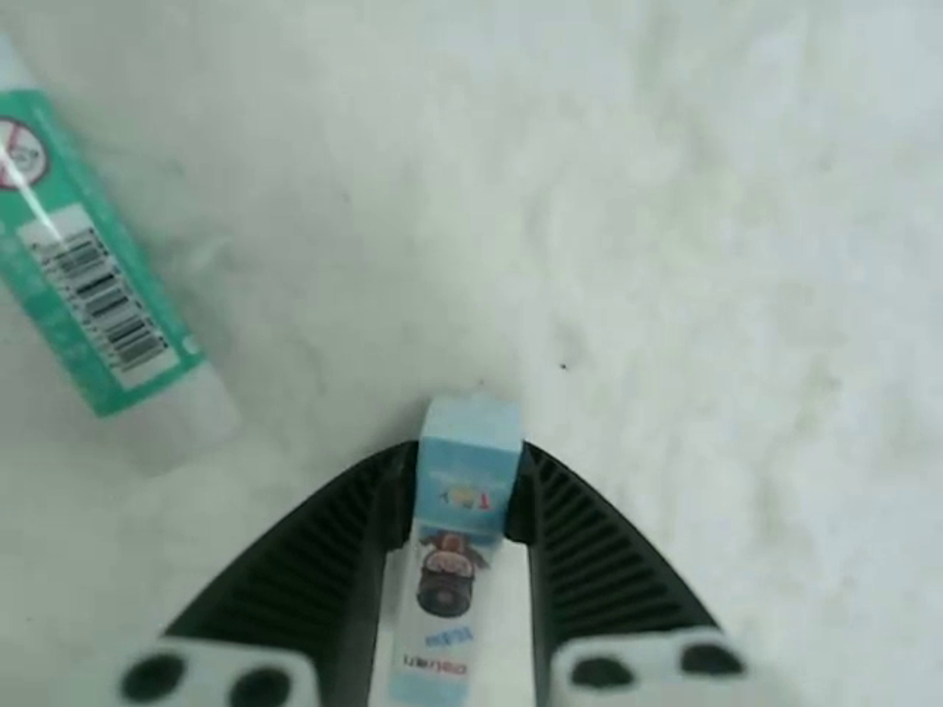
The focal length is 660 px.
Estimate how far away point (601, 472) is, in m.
0.13
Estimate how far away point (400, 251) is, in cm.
11.8
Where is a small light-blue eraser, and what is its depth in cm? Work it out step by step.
Pixel: (451, 516)
Edge pixels: (411, 545), (494, 556)
Span in the image = √((494 − 411)² + (556 − 545)²) = 84 px
True span ≈ 1.6 cm
Depth = focal length × true span ÷ span in the image = 660 × 1.6 ÷ 84 = 12.6 cm
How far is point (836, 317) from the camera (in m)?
0.12
